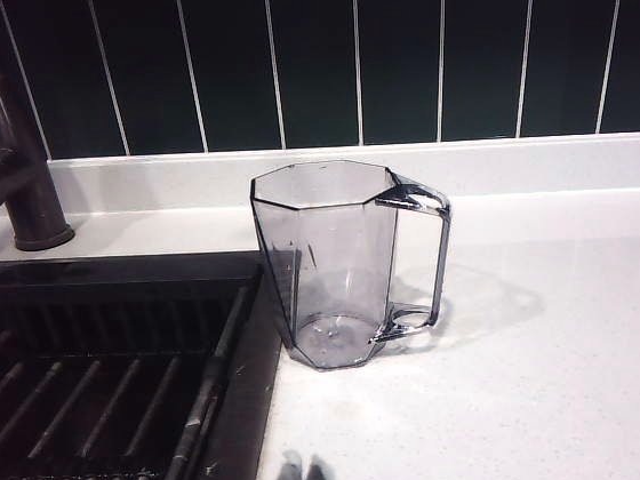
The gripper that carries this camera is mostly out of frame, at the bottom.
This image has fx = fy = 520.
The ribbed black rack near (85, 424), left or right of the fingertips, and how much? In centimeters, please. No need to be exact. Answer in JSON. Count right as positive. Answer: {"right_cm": -18}
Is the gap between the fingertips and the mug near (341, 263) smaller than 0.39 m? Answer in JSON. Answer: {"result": true}
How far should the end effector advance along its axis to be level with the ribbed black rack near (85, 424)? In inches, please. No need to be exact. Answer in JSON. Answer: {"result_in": 7}
